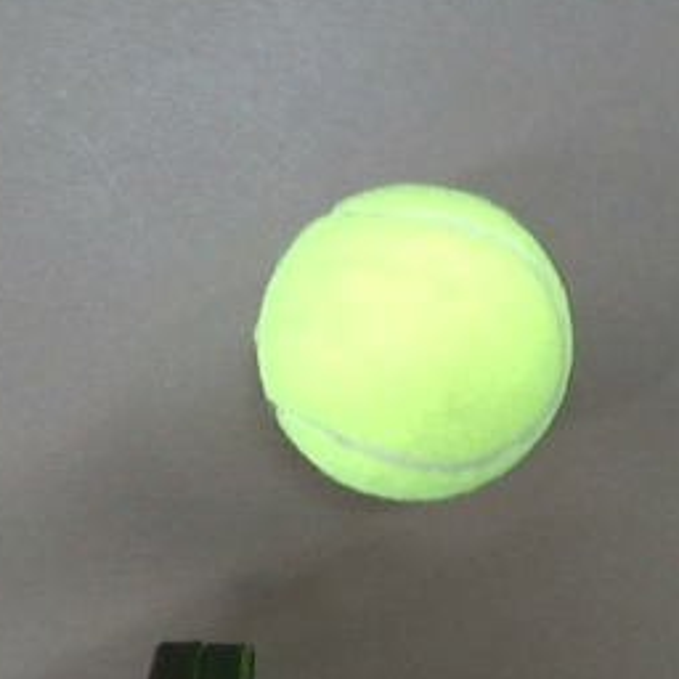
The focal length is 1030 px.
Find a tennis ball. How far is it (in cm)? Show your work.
Position in the image: (412, 322)
Edge pixels: (303, 232), (525, 453)
Size in the image = √((525 - 303)² + (453 - 232)²) = 313 px
Actual size ≈ 6.2 cm
Depth = focal length × actual size / size in the image = 1030 × 6.2 / 313 = 20.4 cm
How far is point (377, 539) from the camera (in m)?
0.247
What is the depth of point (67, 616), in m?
0.250
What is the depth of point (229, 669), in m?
0.152
